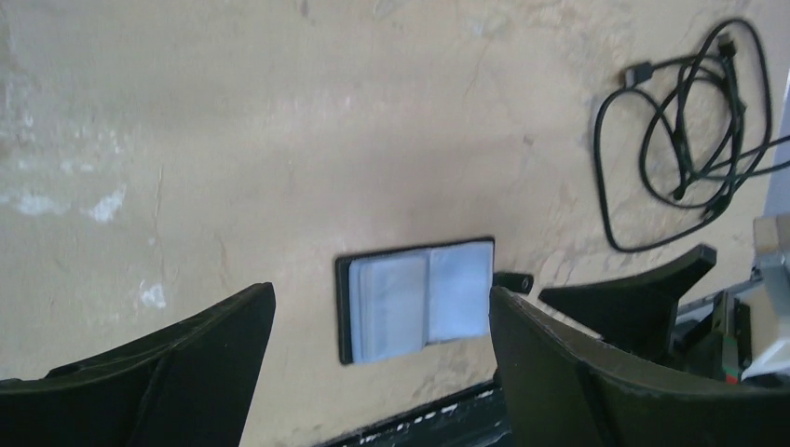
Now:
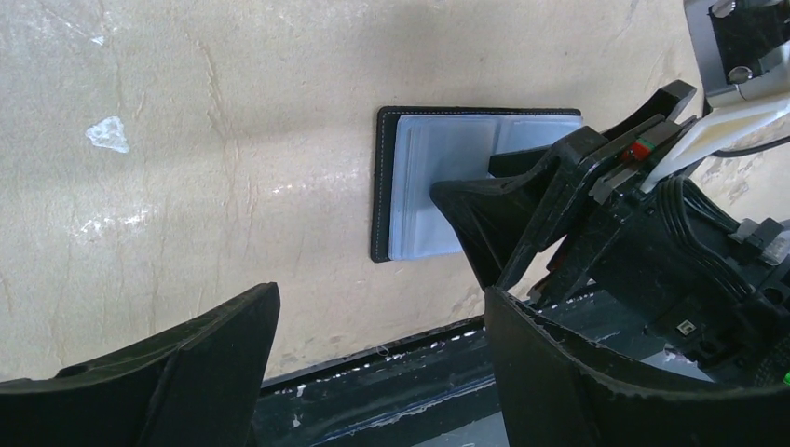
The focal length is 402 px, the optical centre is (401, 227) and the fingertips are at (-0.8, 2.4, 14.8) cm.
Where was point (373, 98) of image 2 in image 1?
[331, 251]
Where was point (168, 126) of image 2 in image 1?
[193, 287]
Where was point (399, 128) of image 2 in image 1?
[350, 271]
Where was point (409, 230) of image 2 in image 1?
[366, 341]
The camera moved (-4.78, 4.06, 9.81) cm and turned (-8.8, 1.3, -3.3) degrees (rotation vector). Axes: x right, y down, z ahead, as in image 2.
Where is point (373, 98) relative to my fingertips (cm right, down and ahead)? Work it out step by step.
Same point in image 1: (331, 251)
Lens distortion: small
Corrected for the turn = (331, 251) rotated by (8.8, -1.3, 3.3) degrees = (322, 185)
Shift in y = 185 - 98 = 87 px
Pixels from centre = 185 - 227 = -42 px
Depth = (focal length * move down - pixels from centre * move ahead) / shift = (402 * 4.06 - (-42) * 9.81) / 87 = (1632.12 - (-412.02)) / 87 = 2044.14 / 87 = 23.5 cm
Right of the camera = (x - centre x) * depth / focal length = (373 - 401) * 23.5 / 402 = -1.6 cm
Down from the camera = (y - centre y) * depth / focal length = (98 - 227) * 23.5 / 402 = -7.5 cm
Offset = (right, down, depth) - fingertips = (-1.6, -7.5, 23.5) - (-0.8, 2.4, 14.8) = (-0.8, -9.9, 8.7) cm
Would the fingertips close on that exact spot? no
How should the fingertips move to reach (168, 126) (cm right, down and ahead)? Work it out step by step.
Same point in image 1: (193, 287)
Lens distortion: small
Corrected for the turn = (193, 287) rotated by (8.8, -1.3, 3.3) degrees = (182, 213)
Shift in y = 213 - 126 = 87 px
Pixels from centre = 213 - 227 = -14 px
Depth = (focal length * move down - pixels from centre * move ahead) / shift = (402 * 4.06 - (-14) * 9.81) / 87 = (1632.12 - (-137.34)) / 87 = 1769.46 / 87 = 20.3 cm
Right of the camera: about -11.9 cm
Down from the camera: about -5.2 cm
Offset = (right, down, depth) - fingertips = (-11.9, -5.2, 20.3) - (-0.8, 2.4, 14.8) = (-11.1, -7.6, 5.5) cm
Would the fingertips close on that exact spot? no
